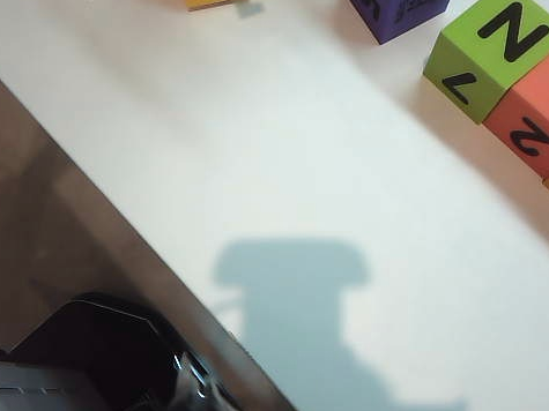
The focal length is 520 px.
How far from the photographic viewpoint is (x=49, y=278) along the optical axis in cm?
106.3

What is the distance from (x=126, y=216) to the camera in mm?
341

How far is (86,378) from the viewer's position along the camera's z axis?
915 millimetres

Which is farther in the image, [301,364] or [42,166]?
[42,166]

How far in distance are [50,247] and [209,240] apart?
2.824 feet

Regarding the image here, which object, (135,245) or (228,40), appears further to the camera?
(135,245)

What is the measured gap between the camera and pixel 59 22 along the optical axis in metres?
0.38

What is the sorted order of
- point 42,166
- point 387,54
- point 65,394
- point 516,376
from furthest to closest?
1. point 42,166
2. point 65,394
3. point 387,54
4. point 516,376

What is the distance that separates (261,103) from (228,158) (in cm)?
4.5

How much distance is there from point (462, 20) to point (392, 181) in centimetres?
10.1

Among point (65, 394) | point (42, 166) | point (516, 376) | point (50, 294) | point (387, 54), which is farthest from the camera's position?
point (42, 166)

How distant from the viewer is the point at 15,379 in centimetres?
68.8

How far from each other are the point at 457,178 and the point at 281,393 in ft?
0.55

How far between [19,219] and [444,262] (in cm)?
101.1

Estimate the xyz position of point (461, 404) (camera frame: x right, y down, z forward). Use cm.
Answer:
(10.3, 11.0, 30.1)

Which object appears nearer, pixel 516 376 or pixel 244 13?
pixel 516 376

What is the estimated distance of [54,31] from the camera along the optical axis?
378 mm

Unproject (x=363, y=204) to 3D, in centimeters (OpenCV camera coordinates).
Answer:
(5.6, 0.0, 33.3)

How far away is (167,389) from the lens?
35.62 inches

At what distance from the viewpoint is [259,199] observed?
0.34m

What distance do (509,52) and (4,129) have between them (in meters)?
1.13

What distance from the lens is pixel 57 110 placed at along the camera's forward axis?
0.36 metres

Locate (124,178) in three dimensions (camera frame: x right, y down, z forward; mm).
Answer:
(-101, -18, 347)
